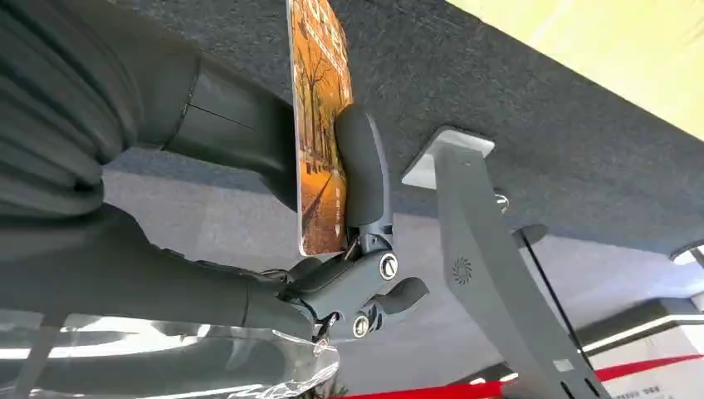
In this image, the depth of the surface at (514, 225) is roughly 2.12 metres.
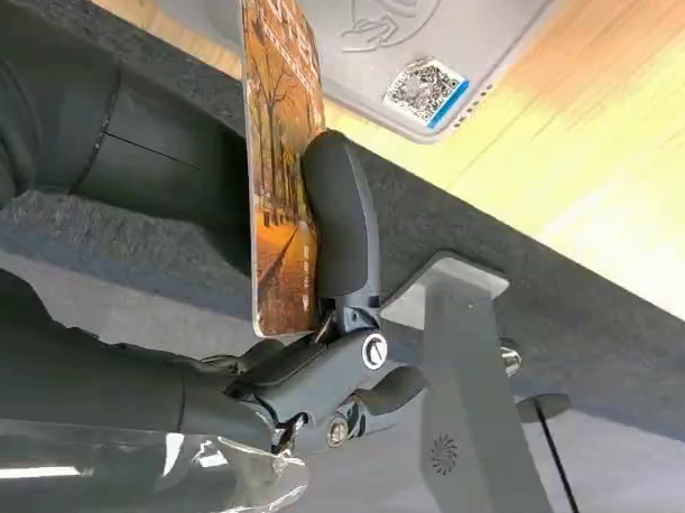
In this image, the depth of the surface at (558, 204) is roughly 0.26 metres.
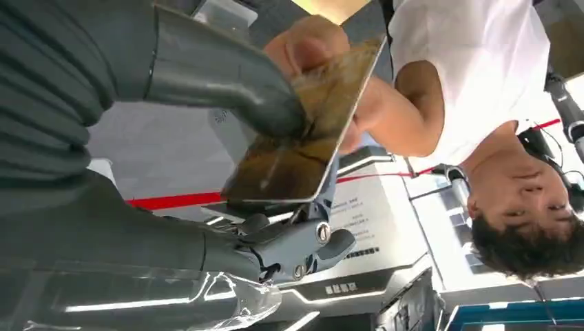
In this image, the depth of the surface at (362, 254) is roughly 5.28 metres.
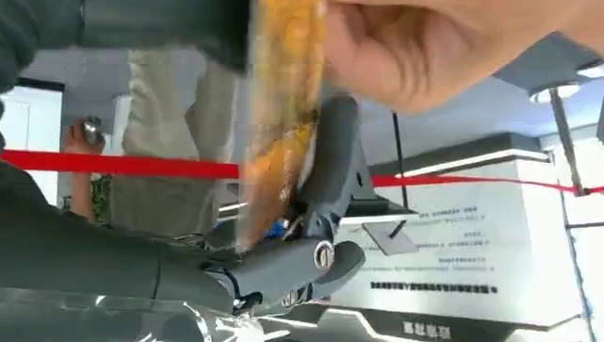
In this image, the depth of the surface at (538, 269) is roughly 4.56 metres.
